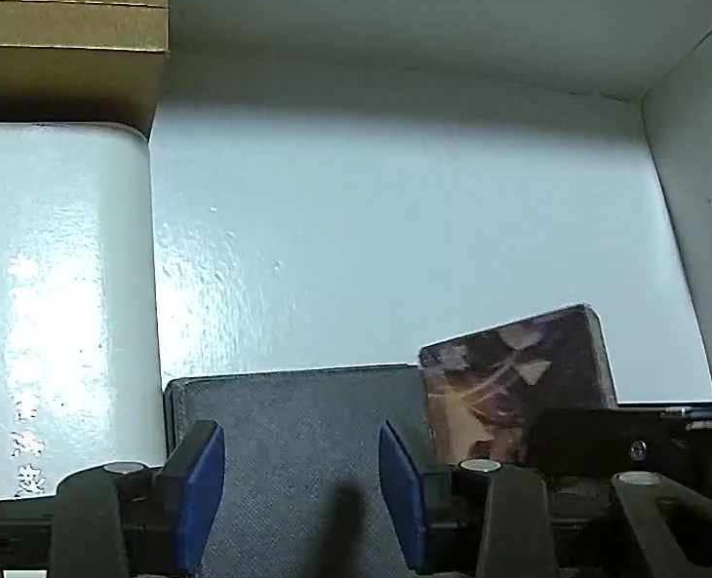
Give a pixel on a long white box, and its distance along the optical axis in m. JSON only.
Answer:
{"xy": [55, 285], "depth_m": 0.188}

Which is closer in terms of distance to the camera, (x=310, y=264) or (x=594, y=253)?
(x=310, y=264)

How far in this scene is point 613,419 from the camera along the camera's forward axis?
16.8 centimetres

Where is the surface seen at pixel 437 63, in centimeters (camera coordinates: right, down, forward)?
(3.4, -9.2, 29.0)

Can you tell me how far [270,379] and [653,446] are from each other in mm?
102

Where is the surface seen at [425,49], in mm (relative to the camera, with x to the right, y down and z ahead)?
(29, -95, 280)

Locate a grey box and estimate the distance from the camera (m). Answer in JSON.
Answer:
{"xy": [303, 443], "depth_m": 0.193}

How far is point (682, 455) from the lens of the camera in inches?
5.88

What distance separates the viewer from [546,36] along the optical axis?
0.279 metres

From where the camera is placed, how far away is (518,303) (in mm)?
275

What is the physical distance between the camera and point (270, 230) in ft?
0.815

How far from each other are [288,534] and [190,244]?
102 mm

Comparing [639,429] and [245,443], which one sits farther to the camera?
[245,443]

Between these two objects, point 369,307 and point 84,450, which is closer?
point 84,450

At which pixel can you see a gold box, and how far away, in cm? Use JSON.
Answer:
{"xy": [70, 31], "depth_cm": 18.3}

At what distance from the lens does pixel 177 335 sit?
0.224 meters

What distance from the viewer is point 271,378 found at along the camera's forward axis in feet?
0.646

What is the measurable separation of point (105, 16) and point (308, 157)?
0.317 feet

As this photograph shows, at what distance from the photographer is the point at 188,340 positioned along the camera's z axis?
225 mm

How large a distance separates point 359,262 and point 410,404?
6.6 centimetres
